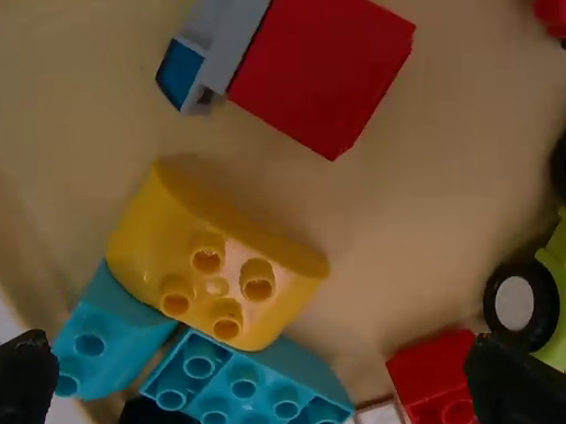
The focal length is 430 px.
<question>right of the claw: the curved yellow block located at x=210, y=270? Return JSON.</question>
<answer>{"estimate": false}</answer>
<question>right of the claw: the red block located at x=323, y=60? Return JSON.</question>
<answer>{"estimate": true}</answer>
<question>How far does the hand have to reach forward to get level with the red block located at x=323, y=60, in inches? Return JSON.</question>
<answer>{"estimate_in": 1.1}</answer>
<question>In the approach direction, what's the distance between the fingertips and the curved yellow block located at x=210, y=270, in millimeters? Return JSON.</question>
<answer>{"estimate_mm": 28}</answer>
